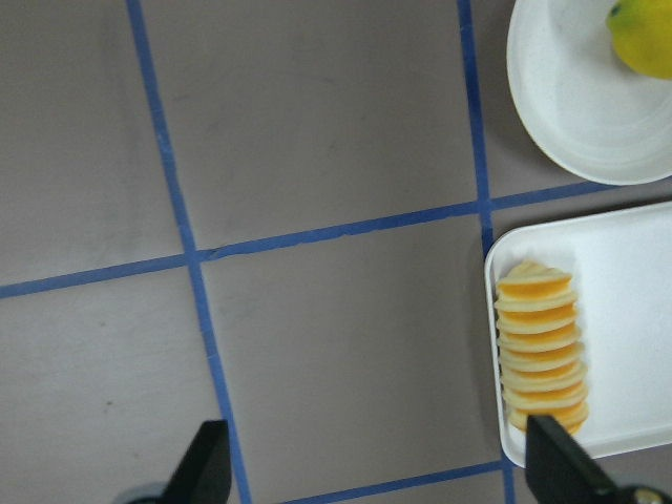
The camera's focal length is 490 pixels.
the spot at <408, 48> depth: 36.6 centimetres.
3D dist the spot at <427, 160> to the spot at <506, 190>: 7.0 centimetres.
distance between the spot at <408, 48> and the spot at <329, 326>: 22.6 centimetres.
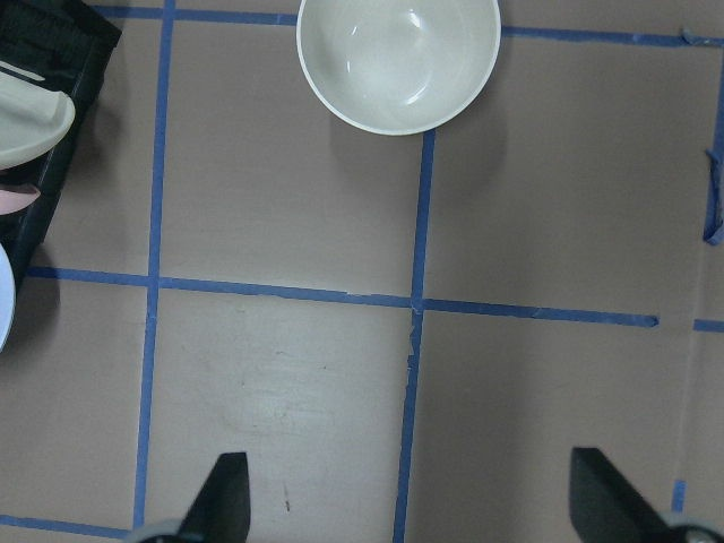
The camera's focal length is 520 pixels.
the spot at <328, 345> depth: 47.3 centimetres.
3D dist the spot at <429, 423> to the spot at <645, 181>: 28.1 centimetres.
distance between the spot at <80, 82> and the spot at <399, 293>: 33.5 centimetres.
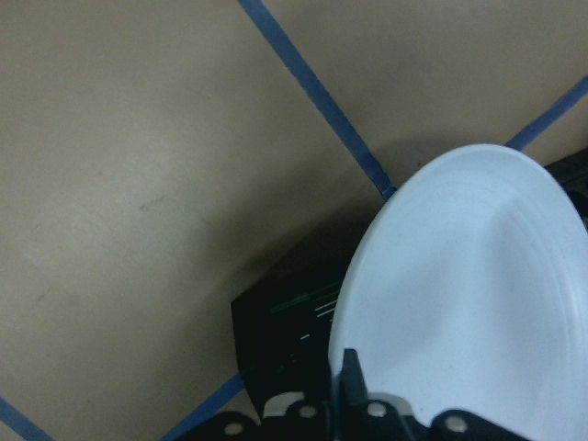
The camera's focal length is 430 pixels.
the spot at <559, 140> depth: 26.1 centimetres.
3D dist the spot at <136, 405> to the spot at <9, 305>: 8.5 centimetres.
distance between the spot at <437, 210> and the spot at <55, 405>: 22.2 centimetres.
